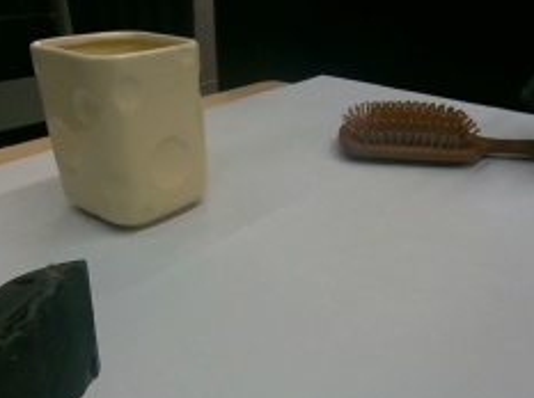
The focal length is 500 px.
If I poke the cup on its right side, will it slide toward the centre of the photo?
No

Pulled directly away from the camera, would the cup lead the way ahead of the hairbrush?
No

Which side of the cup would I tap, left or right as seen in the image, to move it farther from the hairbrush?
Right

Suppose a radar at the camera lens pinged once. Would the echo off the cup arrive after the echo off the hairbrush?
No

